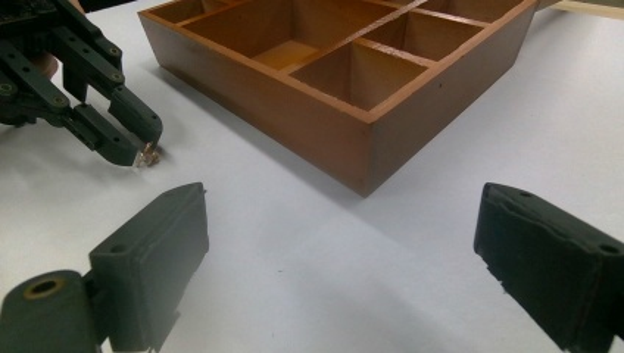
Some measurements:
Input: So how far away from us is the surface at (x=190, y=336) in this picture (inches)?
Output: 5.1
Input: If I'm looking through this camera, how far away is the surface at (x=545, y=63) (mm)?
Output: 254
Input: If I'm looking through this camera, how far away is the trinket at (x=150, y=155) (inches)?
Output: 8.2
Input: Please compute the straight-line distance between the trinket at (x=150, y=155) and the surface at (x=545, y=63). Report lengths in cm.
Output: 30.5
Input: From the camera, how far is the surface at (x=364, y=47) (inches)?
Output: 7.6
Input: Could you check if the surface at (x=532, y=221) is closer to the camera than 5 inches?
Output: yes
